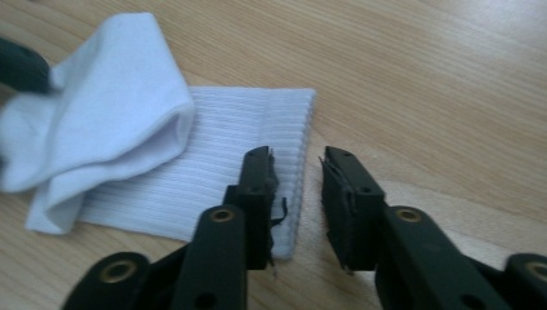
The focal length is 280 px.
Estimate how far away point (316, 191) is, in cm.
11.3
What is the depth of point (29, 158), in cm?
12.1
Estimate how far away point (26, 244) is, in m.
0.120
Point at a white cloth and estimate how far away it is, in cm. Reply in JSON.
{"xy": [88, 136], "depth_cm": 11.2}
